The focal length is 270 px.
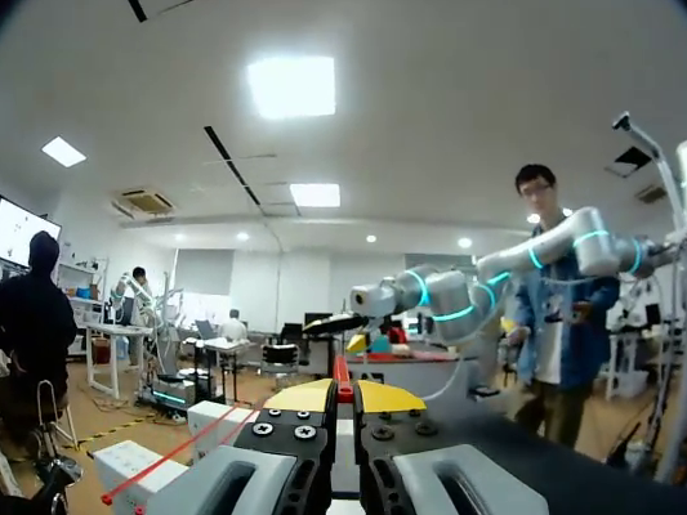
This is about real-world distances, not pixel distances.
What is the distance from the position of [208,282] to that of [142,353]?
2.514 m

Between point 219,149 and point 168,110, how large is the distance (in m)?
0.735

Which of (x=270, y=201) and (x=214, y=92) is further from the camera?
(x=270, y=201)

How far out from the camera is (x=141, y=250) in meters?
4.641

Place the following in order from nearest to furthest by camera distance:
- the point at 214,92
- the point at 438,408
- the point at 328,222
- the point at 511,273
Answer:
1. the point at 438,408
2. the point at 511,273
3. the point at 214,92
4. the point at 328,222

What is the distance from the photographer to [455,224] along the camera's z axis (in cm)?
428.3

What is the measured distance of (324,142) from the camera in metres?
2.408

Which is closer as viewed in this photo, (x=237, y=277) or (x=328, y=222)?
(x=328, y=222)

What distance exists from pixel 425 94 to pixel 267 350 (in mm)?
2461

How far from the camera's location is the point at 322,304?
5053mm

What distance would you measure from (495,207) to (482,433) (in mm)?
3898

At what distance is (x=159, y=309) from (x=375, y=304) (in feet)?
9.935

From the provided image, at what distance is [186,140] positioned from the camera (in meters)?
2.181

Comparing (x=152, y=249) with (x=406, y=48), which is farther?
(x=152, y=249)

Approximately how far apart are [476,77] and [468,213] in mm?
2671

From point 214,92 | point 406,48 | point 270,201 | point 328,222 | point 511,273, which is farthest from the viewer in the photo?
point 328,222

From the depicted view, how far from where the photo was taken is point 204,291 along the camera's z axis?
520.6 cm

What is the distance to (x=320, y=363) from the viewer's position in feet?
15.420

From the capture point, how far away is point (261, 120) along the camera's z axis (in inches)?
81.06

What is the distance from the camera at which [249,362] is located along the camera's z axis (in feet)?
14.522

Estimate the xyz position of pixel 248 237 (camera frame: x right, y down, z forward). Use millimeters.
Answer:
(-1775, -377, 4871)

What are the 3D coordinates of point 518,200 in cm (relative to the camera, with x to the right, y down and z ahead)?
(250.2, -83.9, 327.5)

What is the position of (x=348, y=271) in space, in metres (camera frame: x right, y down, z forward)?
(0.099, 0.262, 5.272)
